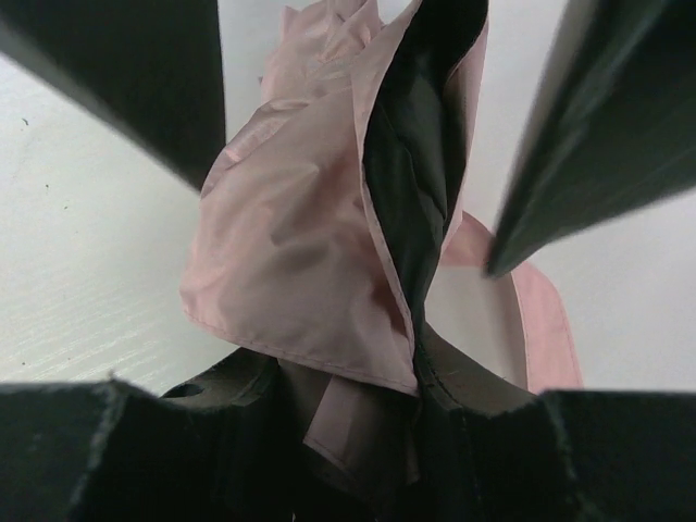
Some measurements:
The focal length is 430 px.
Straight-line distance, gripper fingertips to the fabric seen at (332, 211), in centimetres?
6.7 centimetres.
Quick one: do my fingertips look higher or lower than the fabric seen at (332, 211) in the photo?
Lower.
